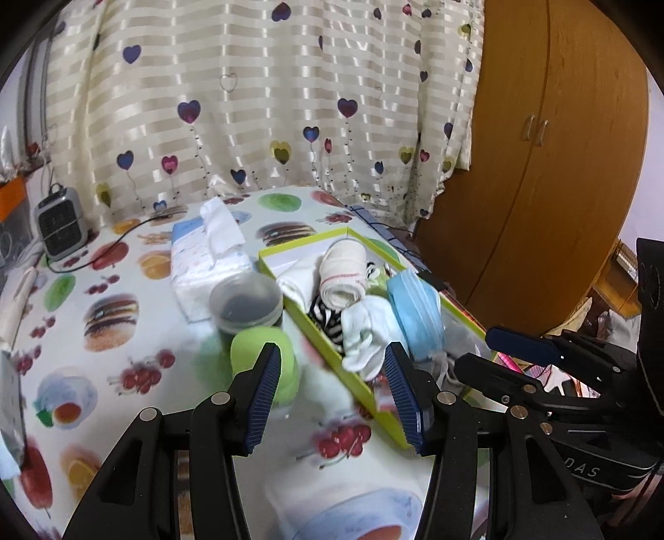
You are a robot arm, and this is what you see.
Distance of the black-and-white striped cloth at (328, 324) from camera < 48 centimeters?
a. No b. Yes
b
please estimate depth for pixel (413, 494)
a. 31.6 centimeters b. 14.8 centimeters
b
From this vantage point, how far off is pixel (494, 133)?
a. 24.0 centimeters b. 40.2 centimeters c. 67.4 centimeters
c
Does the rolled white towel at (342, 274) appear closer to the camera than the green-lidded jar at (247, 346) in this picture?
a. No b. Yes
a
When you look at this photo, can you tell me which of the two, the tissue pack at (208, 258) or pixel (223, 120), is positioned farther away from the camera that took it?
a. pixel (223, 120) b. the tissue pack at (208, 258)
a
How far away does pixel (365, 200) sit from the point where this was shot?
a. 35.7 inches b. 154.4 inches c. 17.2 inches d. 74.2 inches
a
